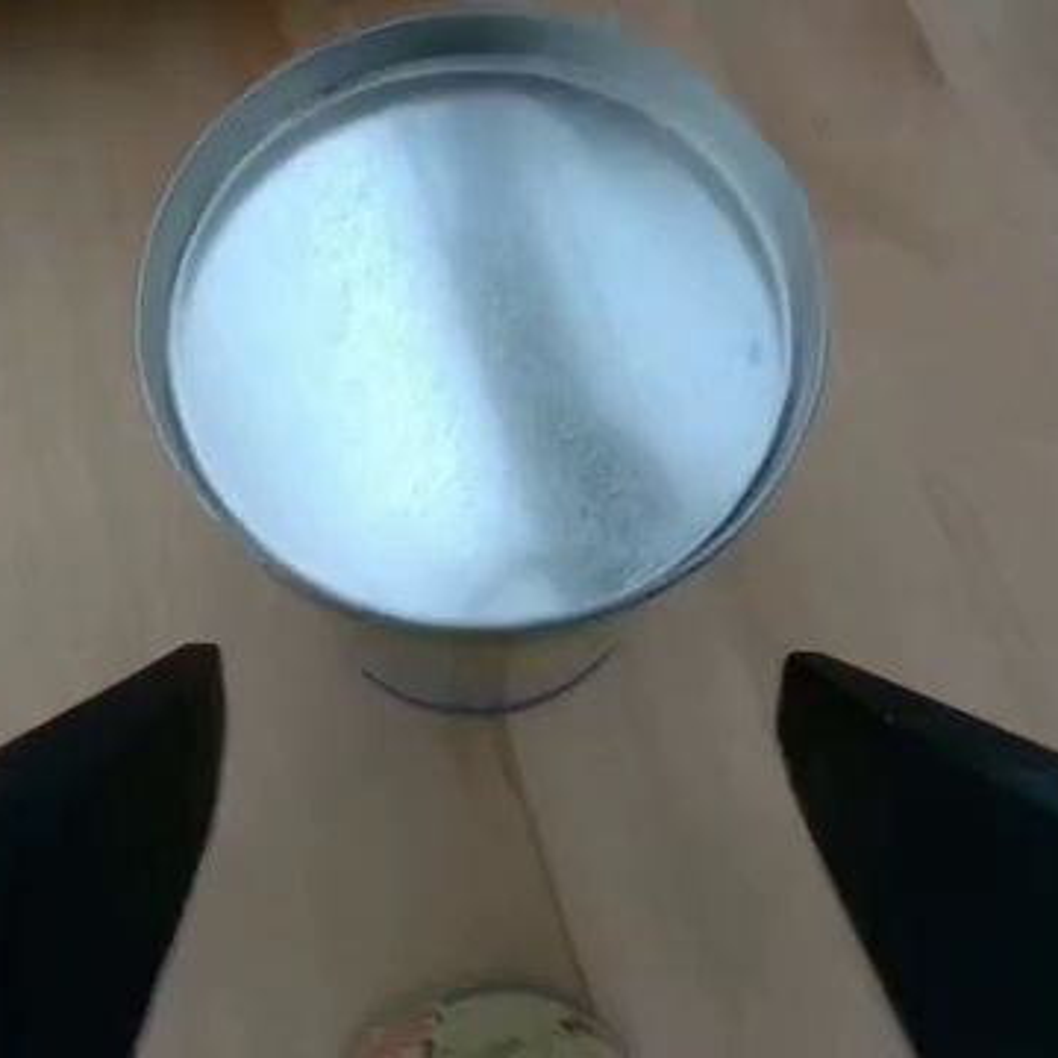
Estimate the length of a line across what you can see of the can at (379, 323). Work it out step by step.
Real span ≈ 7.0 cm
Endpoints: (139, 323), (824, 323)
Apparent span = 824 − 139 = 685 px
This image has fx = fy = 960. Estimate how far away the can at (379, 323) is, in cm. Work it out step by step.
Depth = focal length × real span ÷ apparent span = 960 × 7.0 ÷ 685 = 9.8 cm
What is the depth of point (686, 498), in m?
0.09
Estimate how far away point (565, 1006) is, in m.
0.17
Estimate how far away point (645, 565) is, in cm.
9.3
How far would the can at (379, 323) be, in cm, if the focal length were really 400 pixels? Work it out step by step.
Depth = focal length × real span ÷ apparent span = 400 × 7.0 ÷ 685 = 4.1 cm
